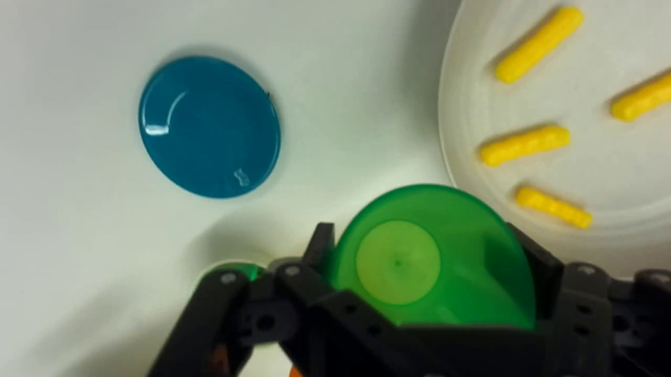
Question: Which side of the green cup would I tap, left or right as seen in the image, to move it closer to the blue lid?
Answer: Right.

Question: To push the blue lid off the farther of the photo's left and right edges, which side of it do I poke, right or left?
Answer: Left.

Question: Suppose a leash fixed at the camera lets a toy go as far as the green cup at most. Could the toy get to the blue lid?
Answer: No.

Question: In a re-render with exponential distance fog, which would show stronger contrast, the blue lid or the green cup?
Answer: The green cup.

